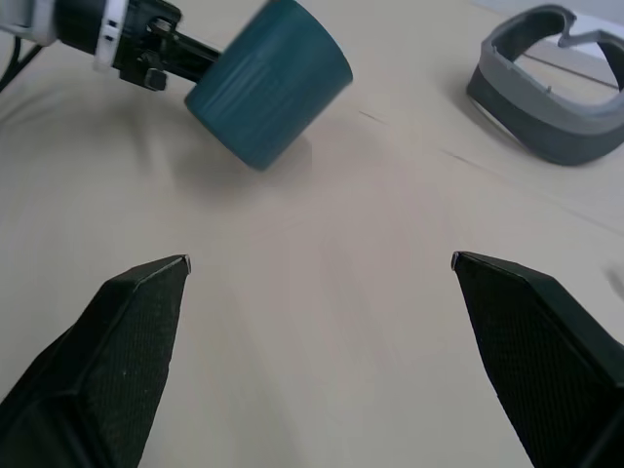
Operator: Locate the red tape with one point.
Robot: No red tape in this image
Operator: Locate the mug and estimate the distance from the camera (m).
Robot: (268, 83), 0.234 metres
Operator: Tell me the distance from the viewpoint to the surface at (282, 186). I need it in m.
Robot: 0.291 metres
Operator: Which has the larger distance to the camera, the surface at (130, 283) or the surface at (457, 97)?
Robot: The surface at (457, 97)
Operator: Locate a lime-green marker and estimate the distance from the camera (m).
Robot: Not in view
